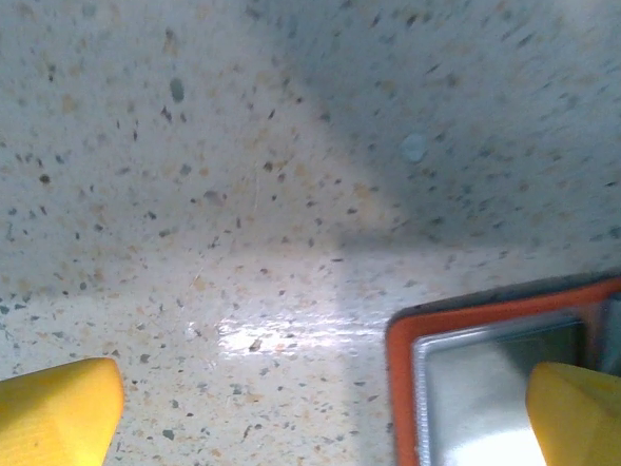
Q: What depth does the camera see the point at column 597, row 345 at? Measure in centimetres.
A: 13.4 centimetres
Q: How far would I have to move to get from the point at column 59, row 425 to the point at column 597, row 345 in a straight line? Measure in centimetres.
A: 15.3 centimetres
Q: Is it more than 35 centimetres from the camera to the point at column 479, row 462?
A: no
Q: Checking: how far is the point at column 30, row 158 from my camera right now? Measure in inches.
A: 4.1 inches
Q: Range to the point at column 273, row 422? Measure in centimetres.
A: 13.5 centimetres
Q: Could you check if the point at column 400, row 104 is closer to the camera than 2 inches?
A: no
